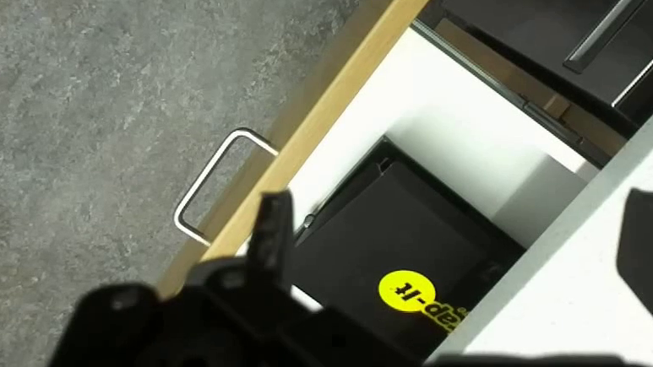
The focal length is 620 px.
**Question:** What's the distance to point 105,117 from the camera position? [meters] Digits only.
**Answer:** 1.27

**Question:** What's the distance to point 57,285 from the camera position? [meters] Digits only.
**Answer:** 1.41

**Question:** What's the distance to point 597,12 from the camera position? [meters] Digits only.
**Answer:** 0.61

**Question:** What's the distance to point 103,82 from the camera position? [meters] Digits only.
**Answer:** 1.24

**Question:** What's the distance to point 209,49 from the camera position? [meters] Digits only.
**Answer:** 1.22

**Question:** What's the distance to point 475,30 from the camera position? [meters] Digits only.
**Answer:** 0.93

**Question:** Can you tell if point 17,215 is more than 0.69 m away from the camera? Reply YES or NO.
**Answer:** YES.

